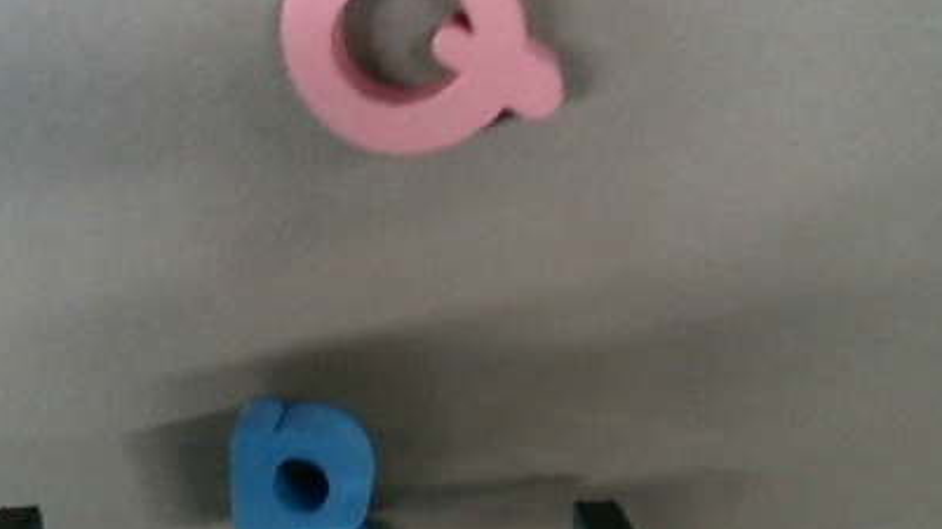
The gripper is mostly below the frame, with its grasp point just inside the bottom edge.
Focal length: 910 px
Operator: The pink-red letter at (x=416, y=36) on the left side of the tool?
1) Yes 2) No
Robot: 2
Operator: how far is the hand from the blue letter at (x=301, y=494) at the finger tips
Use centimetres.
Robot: 1.1 cm.
